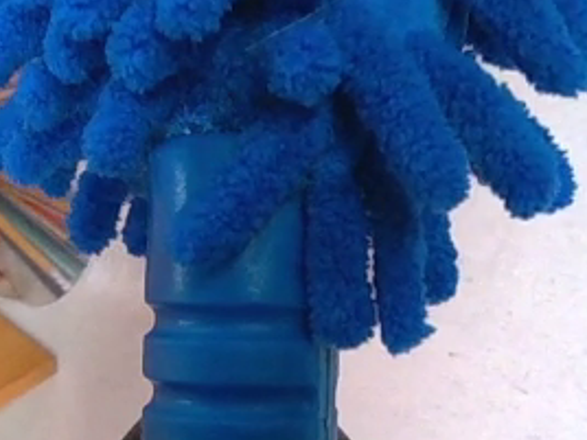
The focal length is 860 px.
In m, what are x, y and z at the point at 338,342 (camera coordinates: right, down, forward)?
(0.006, 0.015, 0.107)

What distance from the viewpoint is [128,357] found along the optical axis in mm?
496

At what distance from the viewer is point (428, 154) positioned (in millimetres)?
98

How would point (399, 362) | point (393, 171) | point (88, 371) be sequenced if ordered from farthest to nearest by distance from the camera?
point (88, 371) → point (399, 362) → point (393, 171)

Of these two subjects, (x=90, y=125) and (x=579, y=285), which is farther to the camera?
(x=579, y=285)

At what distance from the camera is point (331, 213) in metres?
0.11

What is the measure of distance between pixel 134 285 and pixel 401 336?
41.8 centimetres

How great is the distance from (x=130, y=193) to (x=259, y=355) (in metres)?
0.03

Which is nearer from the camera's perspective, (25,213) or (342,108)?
(342,108)

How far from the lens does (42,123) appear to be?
110 millimetres

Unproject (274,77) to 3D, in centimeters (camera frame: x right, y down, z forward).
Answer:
(-0.2, -1.5, 9.8)

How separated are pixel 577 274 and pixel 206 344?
306 millimetres

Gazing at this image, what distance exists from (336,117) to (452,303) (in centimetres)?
31.2

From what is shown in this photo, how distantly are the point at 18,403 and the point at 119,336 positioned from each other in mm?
89

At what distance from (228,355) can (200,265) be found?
1.2 centimetres

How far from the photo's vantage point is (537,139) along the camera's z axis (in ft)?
0.34

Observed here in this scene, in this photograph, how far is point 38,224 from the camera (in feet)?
1.71

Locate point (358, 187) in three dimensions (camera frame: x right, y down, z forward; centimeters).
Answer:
(0.8, -0.4, 10.8)

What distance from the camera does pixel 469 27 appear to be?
112mm

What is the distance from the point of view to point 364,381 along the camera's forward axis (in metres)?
0.41

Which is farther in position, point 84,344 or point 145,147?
point 84,344

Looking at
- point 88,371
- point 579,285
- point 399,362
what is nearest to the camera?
point 579,285

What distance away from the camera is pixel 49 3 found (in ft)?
0.35
